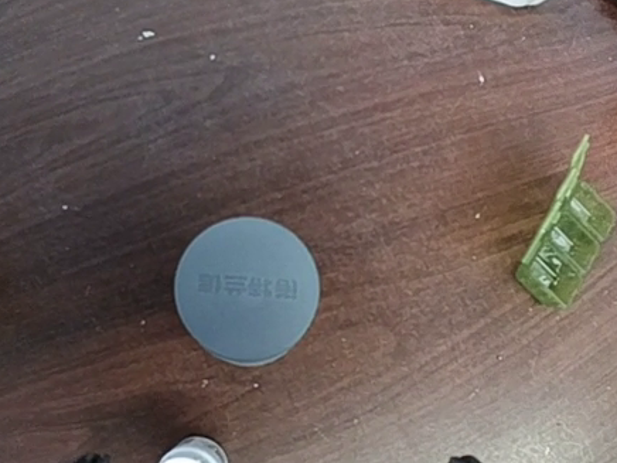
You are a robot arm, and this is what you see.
What does the grey-capped bottle measure across, in centimeters? Number only.
Answer: 5.2
